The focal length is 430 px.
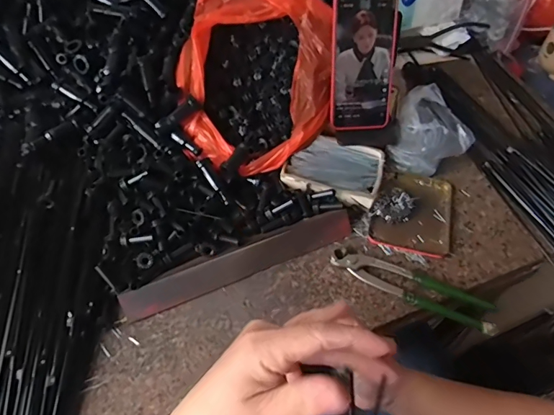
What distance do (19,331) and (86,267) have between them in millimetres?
89

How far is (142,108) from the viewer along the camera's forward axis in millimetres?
551

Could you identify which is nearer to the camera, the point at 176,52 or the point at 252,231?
the point at 252,231

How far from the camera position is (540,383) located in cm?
118.2

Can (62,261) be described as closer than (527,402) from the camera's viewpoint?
No

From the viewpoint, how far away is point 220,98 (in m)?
0.596

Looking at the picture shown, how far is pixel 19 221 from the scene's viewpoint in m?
0.482

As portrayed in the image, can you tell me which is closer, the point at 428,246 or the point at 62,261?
the point at 62,261

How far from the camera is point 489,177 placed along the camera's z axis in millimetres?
599

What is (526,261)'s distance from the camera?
1.741 feet

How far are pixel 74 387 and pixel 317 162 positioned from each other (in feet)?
1.273

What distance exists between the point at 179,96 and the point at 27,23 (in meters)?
0.264

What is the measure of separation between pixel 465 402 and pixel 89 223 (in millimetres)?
444

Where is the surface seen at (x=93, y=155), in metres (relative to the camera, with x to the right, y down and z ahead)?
(-0.236, -0.067, 0.548)

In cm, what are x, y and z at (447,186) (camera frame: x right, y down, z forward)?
(23.6, -3.0, 58.8)

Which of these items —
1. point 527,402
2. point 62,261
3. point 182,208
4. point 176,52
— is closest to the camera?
point 527,402

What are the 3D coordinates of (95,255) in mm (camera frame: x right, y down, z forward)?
(-211, 56, 497)

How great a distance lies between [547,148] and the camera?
0.612 meters

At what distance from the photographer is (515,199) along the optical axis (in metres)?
0.577

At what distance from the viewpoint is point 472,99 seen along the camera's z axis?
674mm

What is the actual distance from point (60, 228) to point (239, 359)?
34.1 cm

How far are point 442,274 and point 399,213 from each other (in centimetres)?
9.1

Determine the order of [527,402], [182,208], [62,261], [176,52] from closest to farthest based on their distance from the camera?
1. [527,402]
2. [62,261]
3. [182,208]
4. [176,52]
